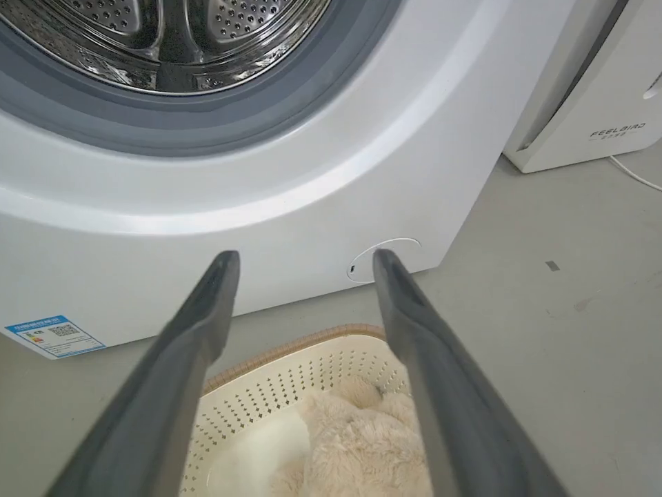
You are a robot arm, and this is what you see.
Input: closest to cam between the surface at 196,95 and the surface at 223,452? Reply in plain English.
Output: The surface at 196,95 is closer to the camera.
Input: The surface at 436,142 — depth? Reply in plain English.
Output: 0.342 metres or so.
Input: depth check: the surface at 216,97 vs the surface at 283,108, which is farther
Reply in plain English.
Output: The surface at 216,97 is the more distant one.
